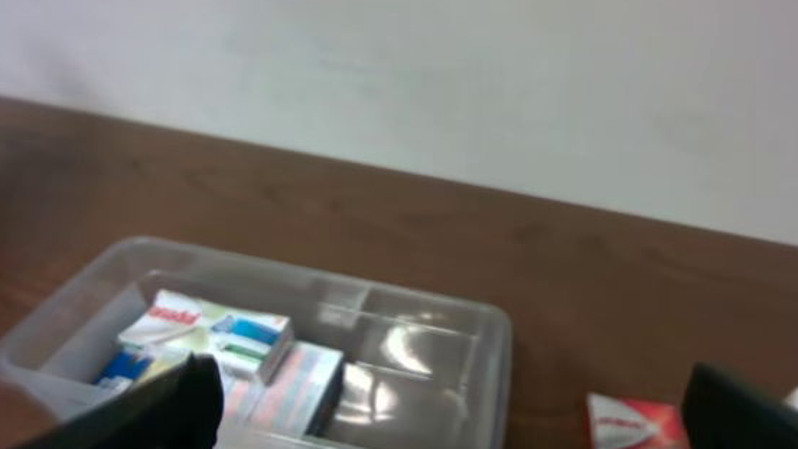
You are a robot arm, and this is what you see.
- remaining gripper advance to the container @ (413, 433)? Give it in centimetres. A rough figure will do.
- 20 cm
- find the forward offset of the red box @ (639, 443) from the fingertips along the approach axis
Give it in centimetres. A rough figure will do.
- 18 cm
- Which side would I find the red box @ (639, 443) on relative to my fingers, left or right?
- right
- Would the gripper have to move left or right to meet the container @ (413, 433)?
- left
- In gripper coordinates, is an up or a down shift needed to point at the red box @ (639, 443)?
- down
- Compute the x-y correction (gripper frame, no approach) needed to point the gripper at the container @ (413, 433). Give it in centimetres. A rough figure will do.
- 3 cm to the left, 23 cm down
